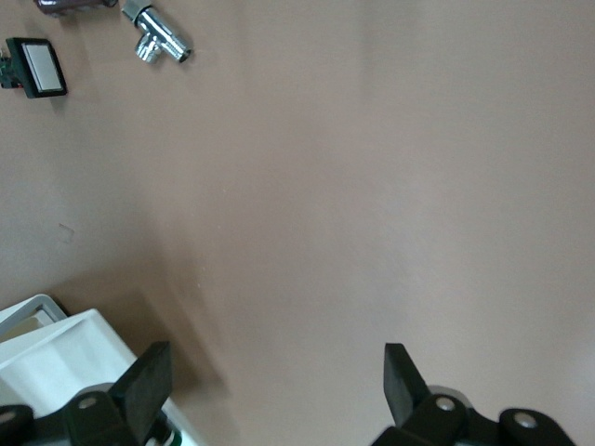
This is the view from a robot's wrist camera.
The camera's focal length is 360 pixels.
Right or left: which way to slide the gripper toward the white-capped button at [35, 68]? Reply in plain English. My answer: left.
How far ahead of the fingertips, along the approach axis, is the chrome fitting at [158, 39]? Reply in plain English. That'd be 149 mm.
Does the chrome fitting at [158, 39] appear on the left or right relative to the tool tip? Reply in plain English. The answer is left.
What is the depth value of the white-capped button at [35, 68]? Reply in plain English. The white-capped button at [35, 68] sits about 324 mm away.
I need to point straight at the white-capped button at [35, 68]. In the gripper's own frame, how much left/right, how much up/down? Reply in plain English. To line the gripper up with the white-capped button at [35, 68] in its own frame, it should move 230 mm left and 191 mm up.
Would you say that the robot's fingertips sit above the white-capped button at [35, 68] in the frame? No.
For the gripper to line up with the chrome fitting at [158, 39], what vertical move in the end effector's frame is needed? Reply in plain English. Approximately 205 mm up.
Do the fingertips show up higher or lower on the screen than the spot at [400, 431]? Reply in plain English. In the shot, the fingertips appear higher than the spot at [400, 431].
